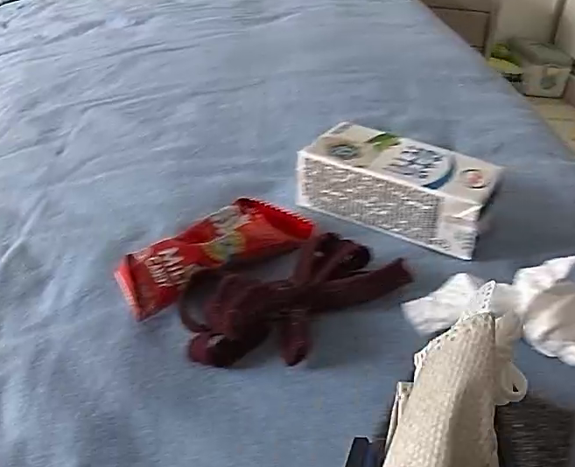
| estimated depth of the spot at pixel [466, 95] (centimetres) | 50.1 |
| camera-to-spot at pixel [509, 259] distance (centimetres) | 28.8 |
| camera proximity the spot at pixel [350, 281] vs the spot at pixel [44, 131] | spot at pixel [350, 281] |
| farther object (the spot at pixel [410, 45] | the spot at pixel [332, 432]) | spot at pixel [410, 45] |
| dist the spot at pixel [44, 131] to the spot at pixel [45, 439] (centimetres) | 35.0 |
| the spot at pixel [45, 439] observed depth (centimetres) | 20.3 |
| true distance the spot at pixel [509, 259] to the spot at pixel [466, 95] (centimetres) | 26.6 |
| d(the spot at pixel [410, 45], the spot at pixel [350, 281]) (centimetres) | 46.8 |
